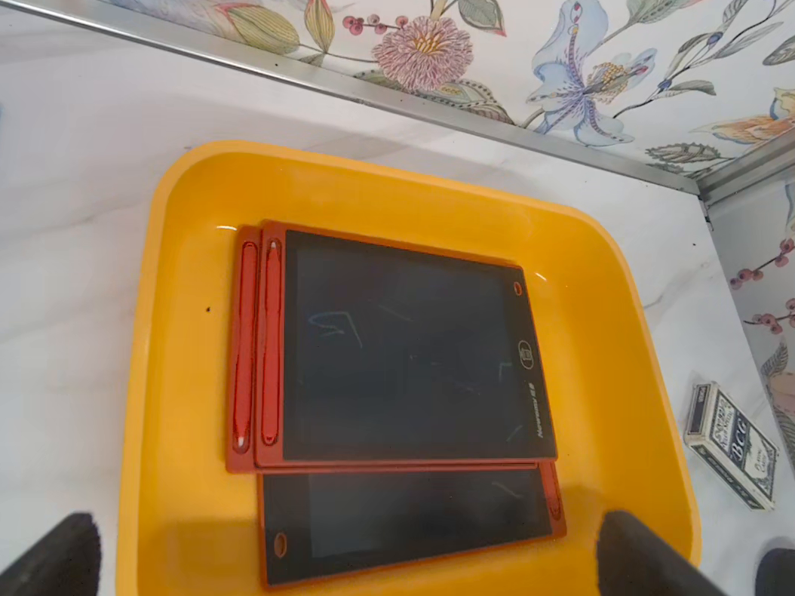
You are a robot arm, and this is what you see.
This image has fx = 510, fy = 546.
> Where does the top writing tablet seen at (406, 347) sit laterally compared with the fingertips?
Roughly 3.7 centimeters to the right for the top writing tablet seen at (406, 347).
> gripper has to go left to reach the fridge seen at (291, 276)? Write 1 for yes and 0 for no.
I'd need a view that shows the fridge, and this one doesn't.
